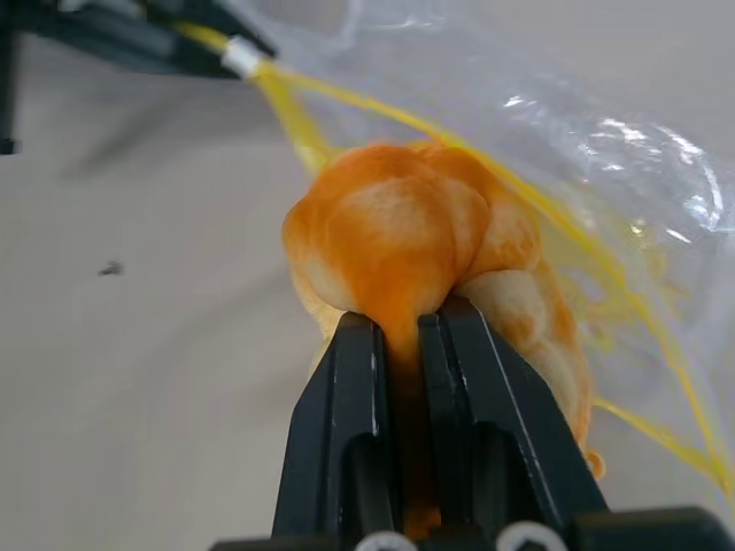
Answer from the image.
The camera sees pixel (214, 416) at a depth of 151 mm.
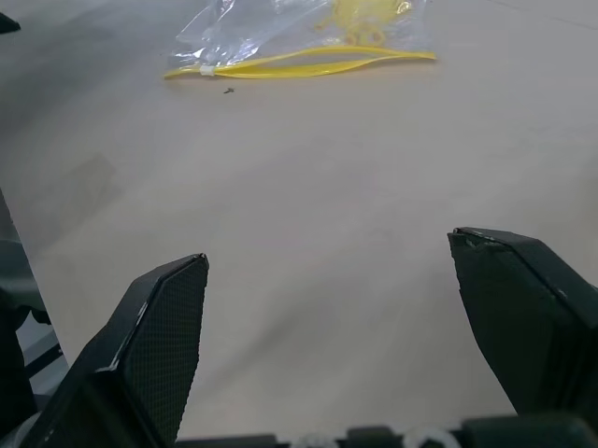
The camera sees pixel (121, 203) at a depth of 217 mm.
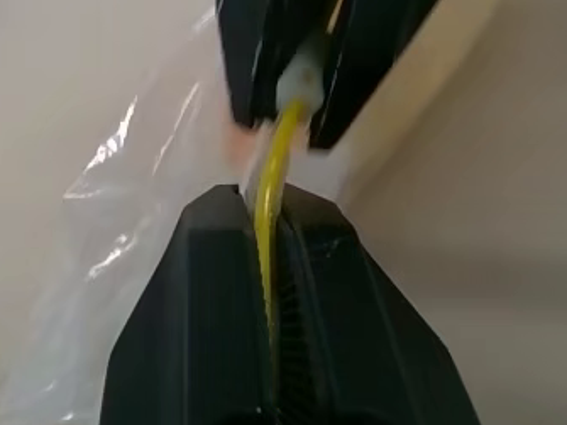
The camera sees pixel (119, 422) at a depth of 61 mm.
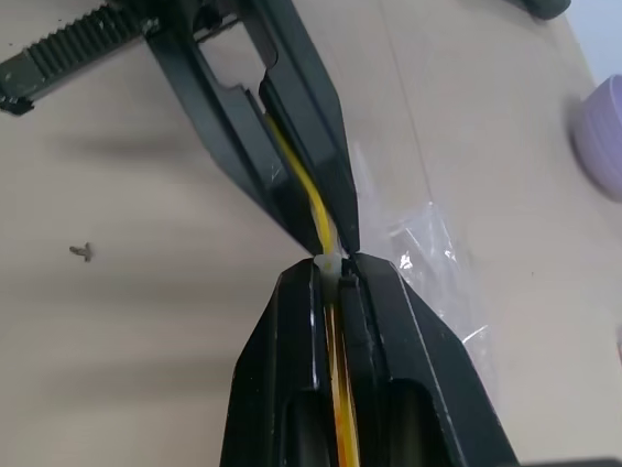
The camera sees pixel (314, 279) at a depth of 85 mm.
